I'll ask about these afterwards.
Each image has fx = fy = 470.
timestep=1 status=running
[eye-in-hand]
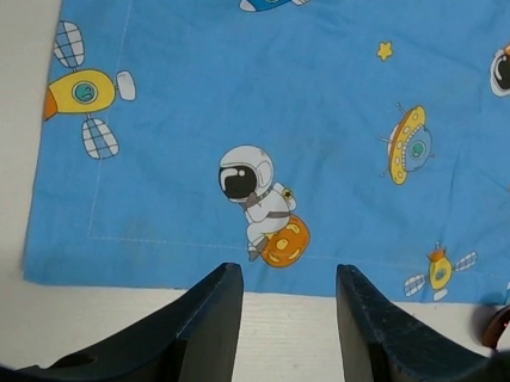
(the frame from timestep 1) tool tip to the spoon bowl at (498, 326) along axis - 10.9cm
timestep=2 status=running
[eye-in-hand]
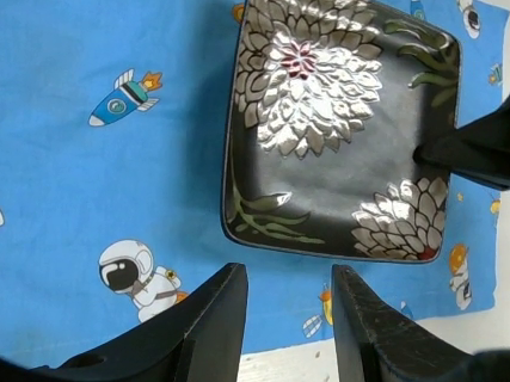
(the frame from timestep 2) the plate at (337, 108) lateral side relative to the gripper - right
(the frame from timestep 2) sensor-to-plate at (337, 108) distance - 35.3cm
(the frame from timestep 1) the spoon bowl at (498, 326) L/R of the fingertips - right
